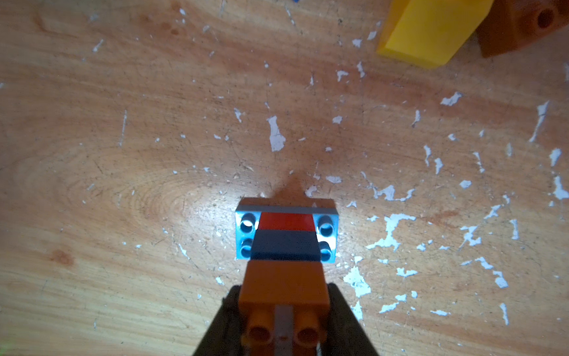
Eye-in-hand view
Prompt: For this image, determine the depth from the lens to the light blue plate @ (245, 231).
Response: 13.7cm.

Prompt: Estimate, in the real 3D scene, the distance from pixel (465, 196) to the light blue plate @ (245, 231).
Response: 13.9cm.

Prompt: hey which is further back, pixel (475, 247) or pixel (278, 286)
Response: Pixel (475, 247).

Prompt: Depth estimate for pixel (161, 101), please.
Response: 12.8cm.

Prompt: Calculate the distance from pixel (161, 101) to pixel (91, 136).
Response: 5.1cm.

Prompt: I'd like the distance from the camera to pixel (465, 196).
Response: 13.9cm.

